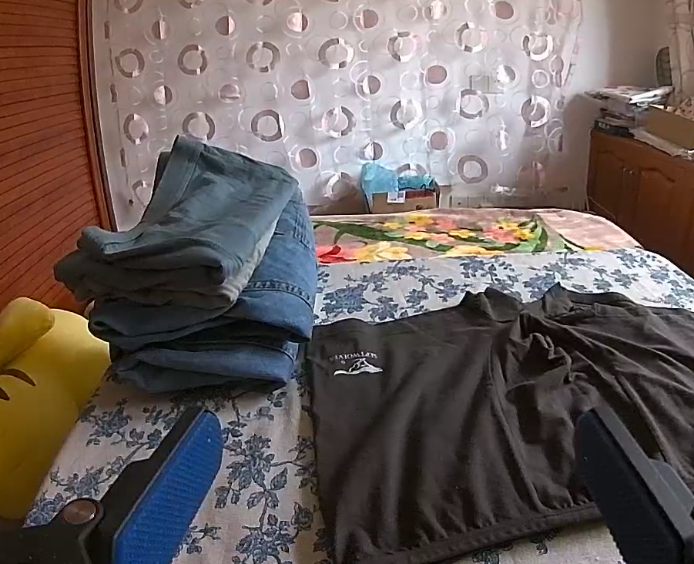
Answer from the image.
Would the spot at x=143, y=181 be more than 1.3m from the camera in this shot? Yes.
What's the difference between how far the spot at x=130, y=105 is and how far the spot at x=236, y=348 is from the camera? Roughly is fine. 1.6m.
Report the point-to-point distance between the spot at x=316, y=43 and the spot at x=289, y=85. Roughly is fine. 0.2m.
